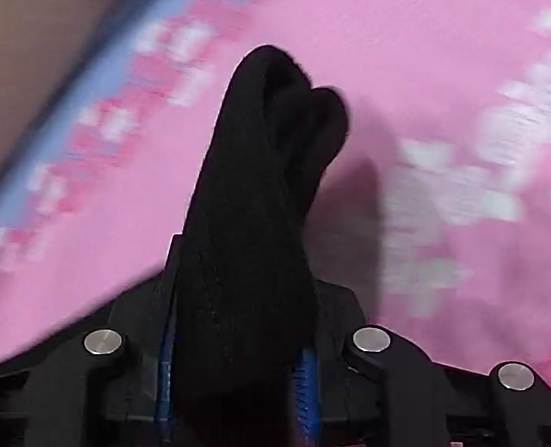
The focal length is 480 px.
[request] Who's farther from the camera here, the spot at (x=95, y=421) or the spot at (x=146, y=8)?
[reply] the spot at (x=146, y=8)
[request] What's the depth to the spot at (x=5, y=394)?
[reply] 6.9 cm
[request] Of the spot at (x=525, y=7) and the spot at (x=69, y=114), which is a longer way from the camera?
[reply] the spot at (x=69, y=114)
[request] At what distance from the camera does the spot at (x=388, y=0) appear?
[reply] 26.0 cm
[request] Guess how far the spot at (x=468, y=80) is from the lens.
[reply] 20.4 cm
